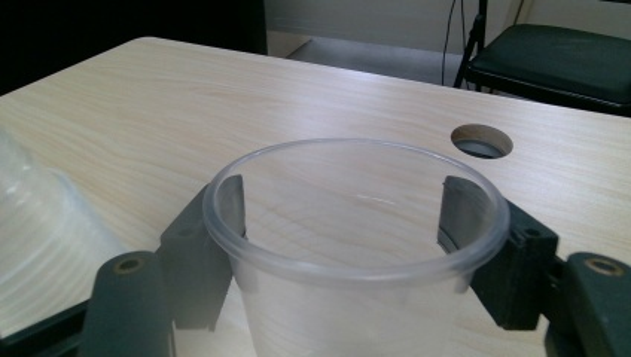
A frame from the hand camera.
**Depth to the spot at (554,34), please.**
0.967 meters.

**What's the camera's distance to the spot at (546,34)?**
0.972 meters.

**What's the camera depth reading for the spot at (383,58)?**
1.755 meters.

**How much farther from the camera is the spot at (225,139) than the spot at (42,241)?**
0.195 meters.

**Of the spot at (415,61) and the spot at (113,63), which sits deeper in the scene?**
The spot at (415,61).

**How far is the spot at (554,34) away from the spot at (383,58)?**
0.889 meters.

